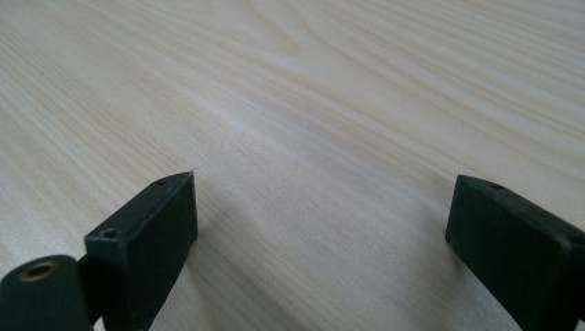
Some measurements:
Let me know the depth of the surface at (417, 106). I need it in cm. Leave out the unit. Answer: 12.8
dist the surface at (186, 94) to the surface at (181, 91), in cm? Leave out the unit. Answer: 0.3
Please report the distance between the lens and the surface at (544, 152). I need it in cm. Leave out the unit. Answer: 11.7
The surface at (523, 287) is how far from the surface at (417, 106), in cm? Leave out the unit. Answer: 8.3
what's the real distance the surface at (298, 305) to the surface at (255, 311)
I need it in cm. Leave out the unit. Answer: 1.3
